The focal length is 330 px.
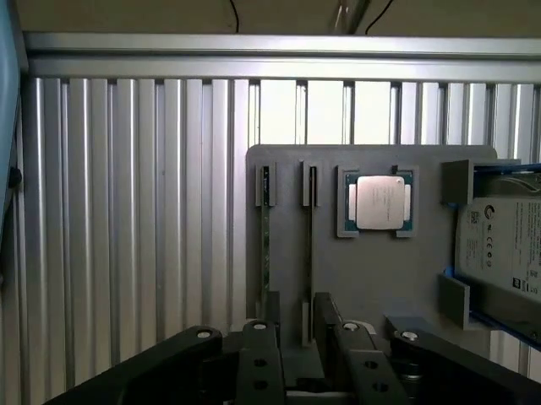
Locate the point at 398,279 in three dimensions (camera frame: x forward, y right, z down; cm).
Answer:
(27.8, 10.8, 6.2)

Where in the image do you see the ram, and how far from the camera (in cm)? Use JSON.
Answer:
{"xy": [310, 245], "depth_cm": 27.4}

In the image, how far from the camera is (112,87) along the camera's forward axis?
0.28 m

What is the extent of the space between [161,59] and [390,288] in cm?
27.4

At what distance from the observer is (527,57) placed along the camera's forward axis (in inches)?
10.90

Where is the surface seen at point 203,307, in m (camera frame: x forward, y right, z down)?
(0.286, -0.057, 0.087)

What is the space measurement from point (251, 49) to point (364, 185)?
146 millimetres

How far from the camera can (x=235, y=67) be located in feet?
0.91

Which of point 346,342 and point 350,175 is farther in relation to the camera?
point 350,175

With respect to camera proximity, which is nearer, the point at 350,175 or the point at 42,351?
the point at 350,175

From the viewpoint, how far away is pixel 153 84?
0.917 ft

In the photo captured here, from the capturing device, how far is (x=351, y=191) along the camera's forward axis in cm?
26.2

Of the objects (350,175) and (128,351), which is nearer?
(350,175)

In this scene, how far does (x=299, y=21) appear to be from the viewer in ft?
3.59

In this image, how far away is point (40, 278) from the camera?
0.29 meters

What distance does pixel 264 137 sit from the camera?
28.0 centimetres

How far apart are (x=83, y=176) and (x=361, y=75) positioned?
0.824 feet

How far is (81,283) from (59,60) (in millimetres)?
192
